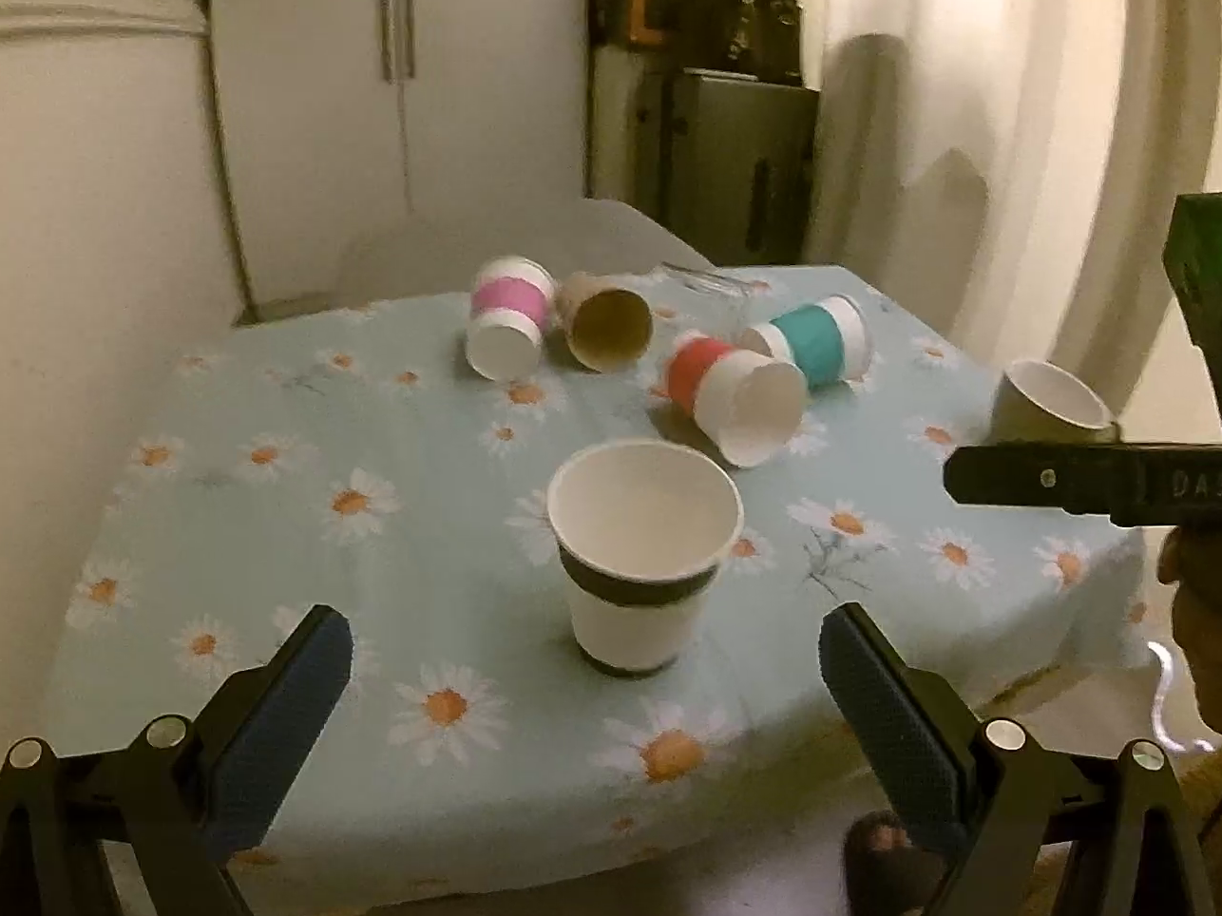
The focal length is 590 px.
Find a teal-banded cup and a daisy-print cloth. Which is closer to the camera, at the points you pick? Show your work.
Teal-banded cup: at (826, 336), depth ≈ 41.7 cm
Daisy-print cloth: at (330, 457), depth ≈ 37.8 cm
Compare the depths: 37.8 < 41.7
Closer to the camera: daisy-print cloth
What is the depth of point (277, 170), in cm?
127.3
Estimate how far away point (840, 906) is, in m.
0.446
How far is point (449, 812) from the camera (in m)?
0.204
